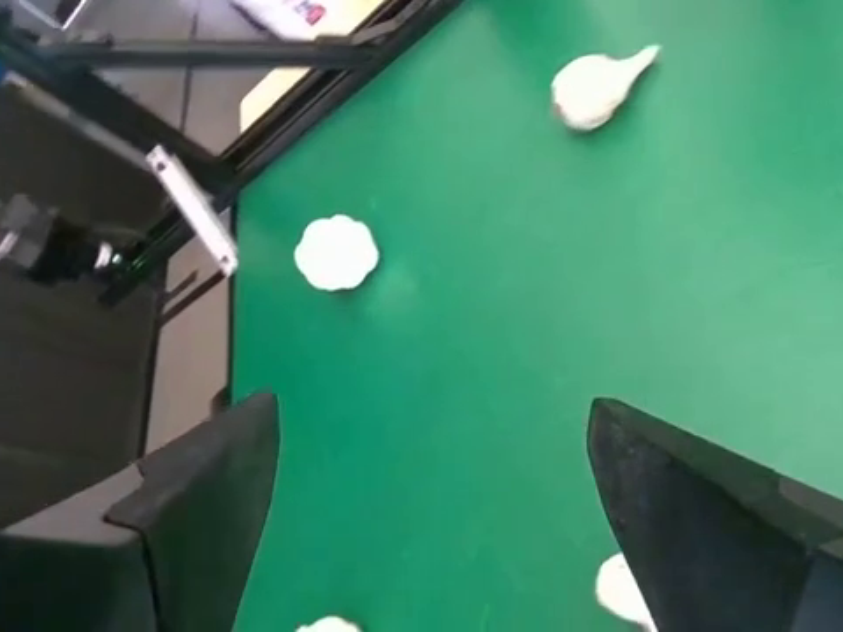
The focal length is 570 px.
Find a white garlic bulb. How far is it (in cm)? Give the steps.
Location: (592, 81)
Endpoints: (577, 58), (626, 96)
Apparent size = sqrt((626 - 577)^2 + (96 - 58)^2) = 62 px
Actual size ≈ 3.8 cm
Distance from the camera = focal length * actual size / apparent size = 570 * 3.8 / 62 = 34.9 cm
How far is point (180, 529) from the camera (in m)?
0.064
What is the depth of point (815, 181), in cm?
27.0
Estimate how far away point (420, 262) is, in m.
0.425
